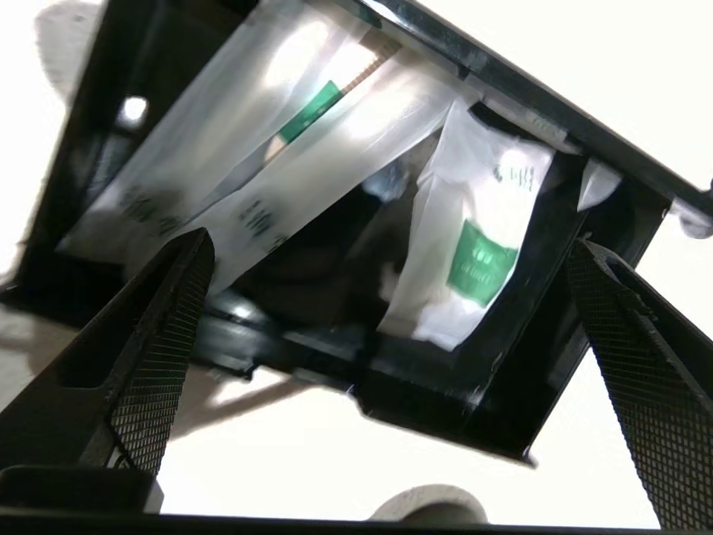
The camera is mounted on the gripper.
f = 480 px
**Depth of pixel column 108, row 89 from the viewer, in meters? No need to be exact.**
Approximately 0.17 m

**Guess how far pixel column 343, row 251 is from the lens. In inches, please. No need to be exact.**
Approximately 8 in

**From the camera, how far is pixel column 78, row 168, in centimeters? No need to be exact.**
Approximately 17 cm

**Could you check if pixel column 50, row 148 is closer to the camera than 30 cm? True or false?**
True

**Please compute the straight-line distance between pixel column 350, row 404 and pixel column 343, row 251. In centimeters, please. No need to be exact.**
Approximately 8 cm

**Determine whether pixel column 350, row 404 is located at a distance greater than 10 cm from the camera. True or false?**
True

